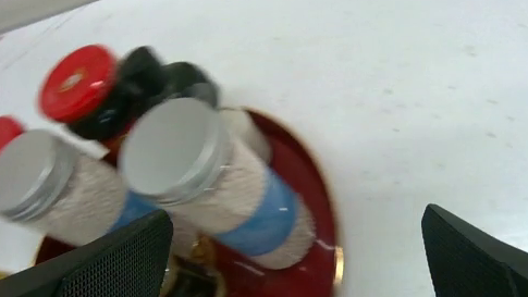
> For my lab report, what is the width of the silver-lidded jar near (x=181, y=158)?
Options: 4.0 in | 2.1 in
2.1 in
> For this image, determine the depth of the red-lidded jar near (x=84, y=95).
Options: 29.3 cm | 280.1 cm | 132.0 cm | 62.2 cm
29.3 cm
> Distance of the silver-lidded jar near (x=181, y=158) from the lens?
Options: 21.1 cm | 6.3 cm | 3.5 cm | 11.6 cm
21.1 cm
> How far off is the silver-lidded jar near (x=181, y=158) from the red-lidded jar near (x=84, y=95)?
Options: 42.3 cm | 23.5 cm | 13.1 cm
13.1 cm
